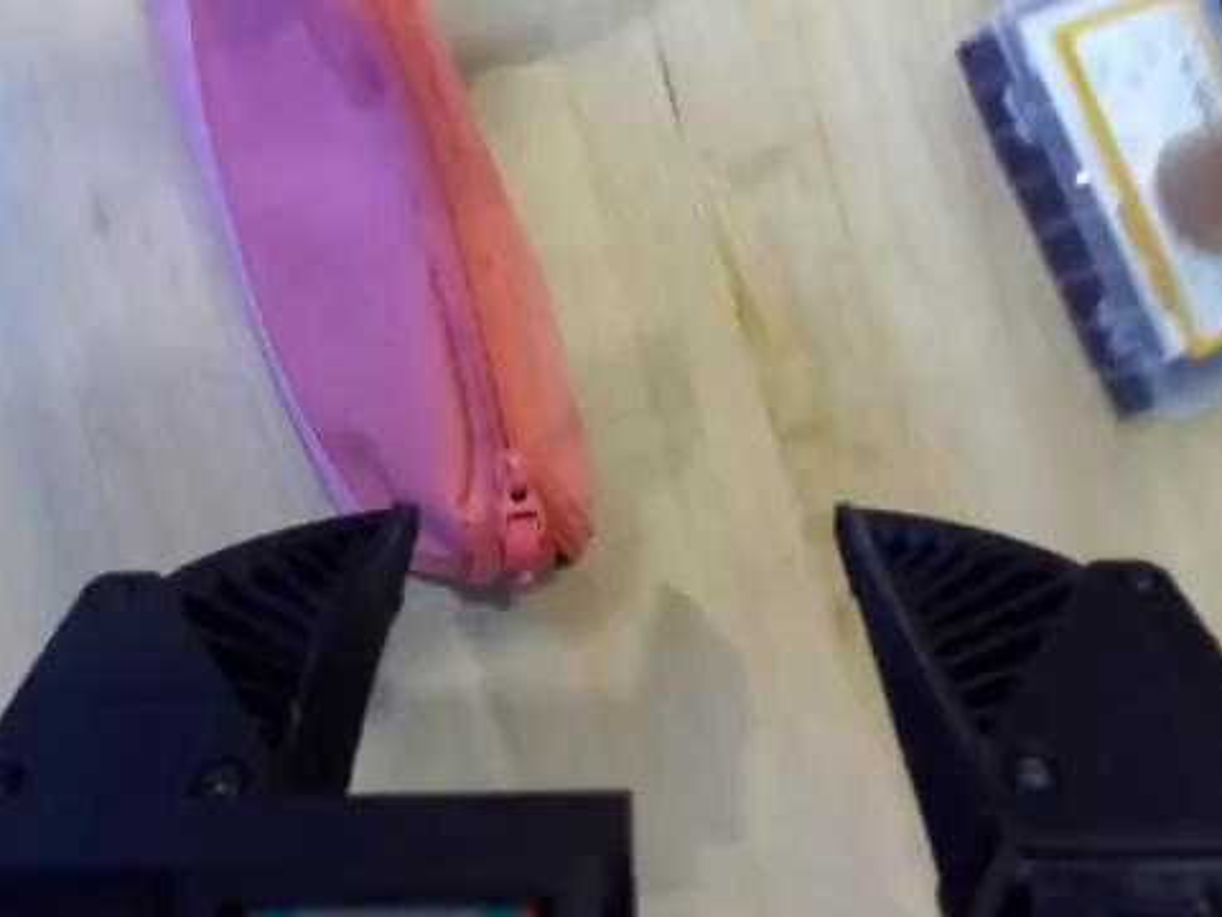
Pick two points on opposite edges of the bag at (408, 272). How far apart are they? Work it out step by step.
True size ≈ 8.0 cm
Edges: (261, 323), (522, 234)
Size in the image = √((522 − 261)² + (323 − 234)²) = 276 px
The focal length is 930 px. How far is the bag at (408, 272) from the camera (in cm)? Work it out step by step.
Depth = focal length × true size / size in the image = 930 × 8.0 / 276 = 27.0 cm
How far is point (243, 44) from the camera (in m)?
0.269
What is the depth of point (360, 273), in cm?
25.6
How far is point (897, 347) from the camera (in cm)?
39.3
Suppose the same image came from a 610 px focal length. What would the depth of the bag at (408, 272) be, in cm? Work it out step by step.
Depth = focal length × true size / size in the image = 610 × 8.0 / 276 = 17.7 cm
